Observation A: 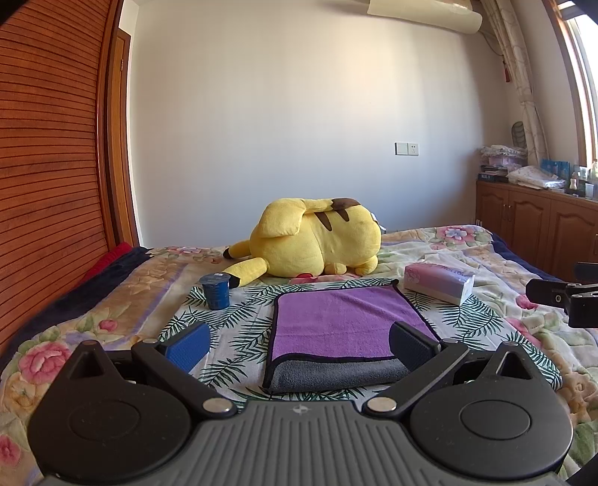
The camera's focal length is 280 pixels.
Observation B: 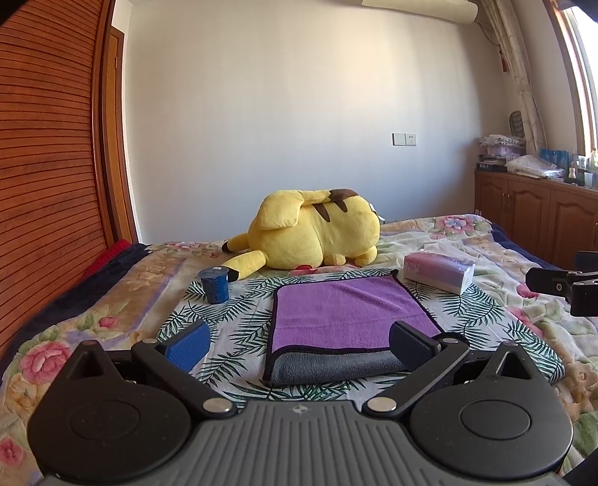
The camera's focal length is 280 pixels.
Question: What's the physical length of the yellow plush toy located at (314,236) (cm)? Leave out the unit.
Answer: 37.6

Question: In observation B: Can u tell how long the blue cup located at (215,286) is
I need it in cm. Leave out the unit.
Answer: 7.7

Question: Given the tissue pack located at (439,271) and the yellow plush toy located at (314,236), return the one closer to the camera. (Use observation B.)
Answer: tissue pack

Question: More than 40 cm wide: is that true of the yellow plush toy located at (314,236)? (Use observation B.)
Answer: No

